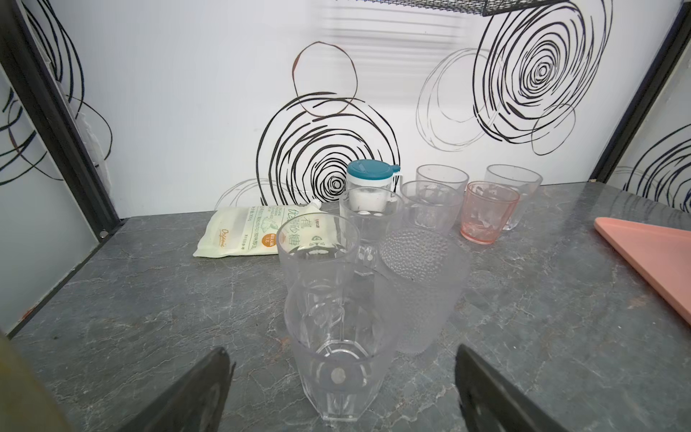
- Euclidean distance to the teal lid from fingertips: 36.7 cm
